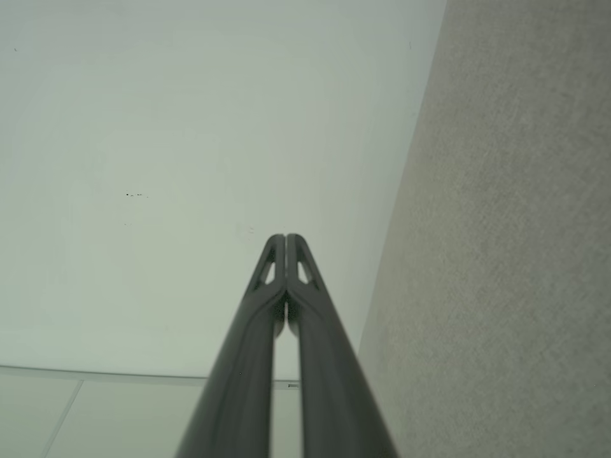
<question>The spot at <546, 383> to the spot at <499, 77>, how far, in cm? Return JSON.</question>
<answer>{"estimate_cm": 17.8}</answer>
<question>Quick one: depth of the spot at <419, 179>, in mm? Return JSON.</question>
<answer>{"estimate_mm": 319}</answer>
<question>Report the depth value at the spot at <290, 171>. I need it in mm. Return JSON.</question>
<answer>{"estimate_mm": 611}</answer>
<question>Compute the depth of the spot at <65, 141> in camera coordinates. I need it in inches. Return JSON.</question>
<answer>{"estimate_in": 21.9}</answer>
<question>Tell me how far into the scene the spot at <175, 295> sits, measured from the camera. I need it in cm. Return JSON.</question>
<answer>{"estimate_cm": 79.8}</answer>
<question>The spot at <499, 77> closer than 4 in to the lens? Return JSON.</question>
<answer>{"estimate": false}</answer>
